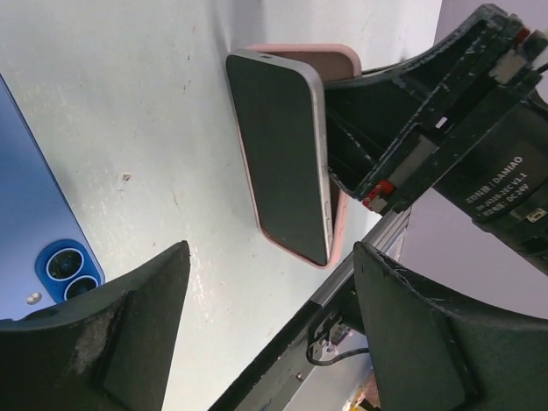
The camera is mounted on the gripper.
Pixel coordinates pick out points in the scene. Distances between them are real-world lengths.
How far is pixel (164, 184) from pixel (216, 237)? around 6.4 centimeters
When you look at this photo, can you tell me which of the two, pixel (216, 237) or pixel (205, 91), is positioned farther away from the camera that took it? pixel (216, 237)
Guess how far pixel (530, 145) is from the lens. around 14.6 centimeters
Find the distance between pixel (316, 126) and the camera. around 17.1 centimeters
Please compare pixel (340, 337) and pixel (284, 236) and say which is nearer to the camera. pixel (284, 236)
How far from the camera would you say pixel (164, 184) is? around 19.0 centimeters
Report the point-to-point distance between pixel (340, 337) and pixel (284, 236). around 37.0 centimeters
